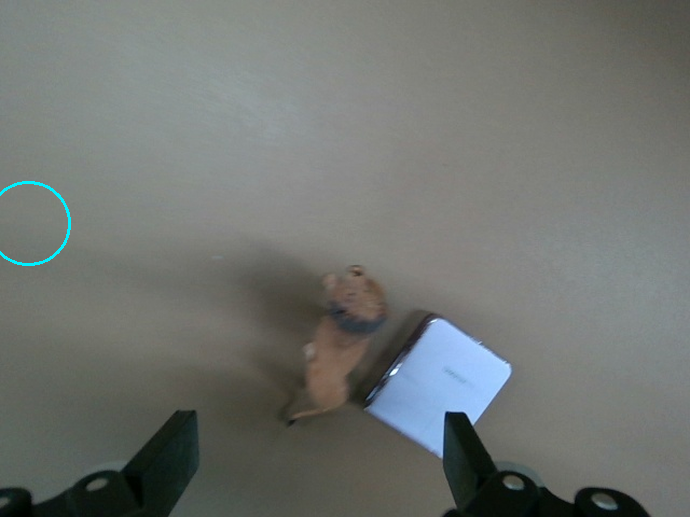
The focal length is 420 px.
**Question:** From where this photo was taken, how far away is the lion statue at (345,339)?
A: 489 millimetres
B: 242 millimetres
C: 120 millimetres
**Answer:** B

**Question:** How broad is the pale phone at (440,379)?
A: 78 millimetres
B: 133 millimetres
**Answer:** A

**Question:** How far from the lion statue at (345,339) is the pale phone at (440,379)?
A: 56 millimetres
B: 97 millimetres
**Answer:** B

